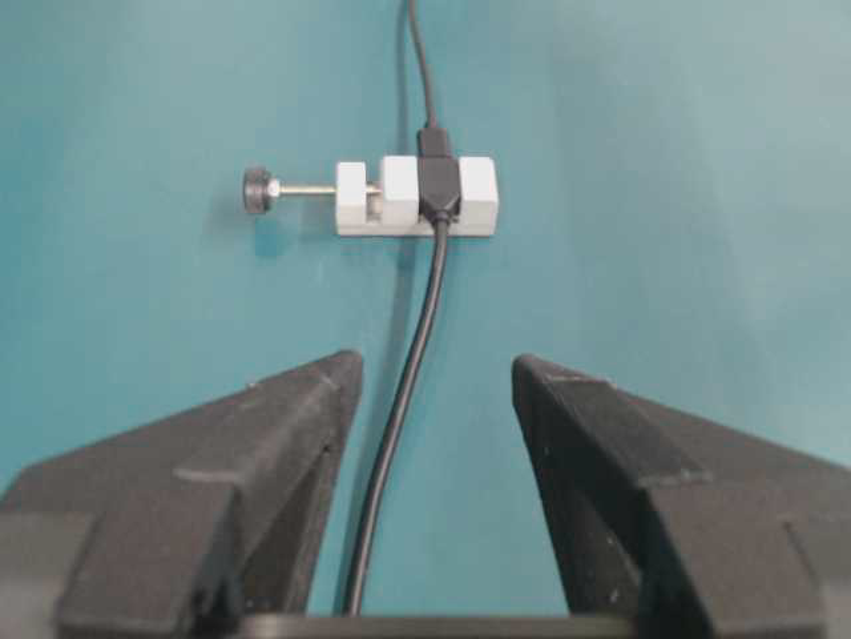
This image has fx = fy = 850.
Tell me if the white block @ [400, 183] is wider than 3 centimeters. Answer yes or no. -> no
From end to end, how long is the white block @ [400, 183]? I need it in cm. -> ~2.8 centimeters
